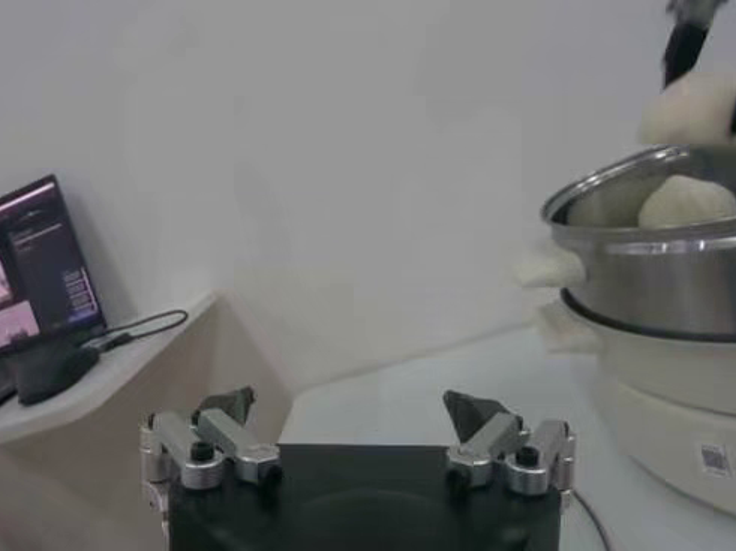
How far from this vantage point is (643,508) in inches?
15.20

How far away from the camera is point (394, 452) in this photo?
6.77 inches

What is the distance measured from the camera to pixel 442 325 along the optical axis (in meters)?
0.746

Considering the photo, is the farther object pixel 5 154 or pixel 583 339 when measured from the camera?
pixel 5 154

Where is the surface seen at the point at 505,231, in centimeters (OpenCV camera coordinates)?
(18.9, -6.1, 69.9)

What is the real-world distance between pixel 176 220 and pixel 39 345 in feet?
1.015

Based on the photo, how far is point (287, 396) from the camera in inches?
31.86

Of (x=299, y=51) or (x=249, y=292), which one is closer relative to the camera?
(x=299, y=51)

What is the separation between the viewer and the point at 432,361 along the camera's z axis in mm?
727

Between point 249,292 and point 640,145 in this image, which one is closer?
point 640,145

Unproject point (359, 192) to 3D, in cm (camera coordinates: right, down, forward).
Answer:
(-1.4, -11.8, 70.5)

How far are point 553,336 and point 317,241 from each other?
15.95 inches

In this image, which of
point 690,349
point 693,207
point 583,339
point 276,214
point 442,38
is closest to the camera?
point 690,349

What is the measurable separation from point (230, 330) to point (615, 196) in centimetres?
57.4

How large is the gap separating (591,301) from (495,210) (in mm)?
338

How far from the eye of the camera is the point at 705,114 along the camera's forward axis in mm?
334

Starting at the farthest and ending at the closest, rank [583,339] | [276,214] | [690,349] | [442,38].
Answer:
1. [276,214]
2. [442,38]
3. [583,339]
4. [690,349]

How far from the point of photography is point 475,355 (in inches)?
27.50

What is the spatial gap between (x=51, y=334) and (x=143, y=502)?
37.4 cm

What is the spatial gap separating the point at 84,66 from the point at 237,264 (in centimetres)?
36.7

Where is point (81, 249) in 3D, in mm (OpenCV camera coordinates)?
(-469, -43, 770)

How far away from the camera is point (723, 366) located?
0.993 ft

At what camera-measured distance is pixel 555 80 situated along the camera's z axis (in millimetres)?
642
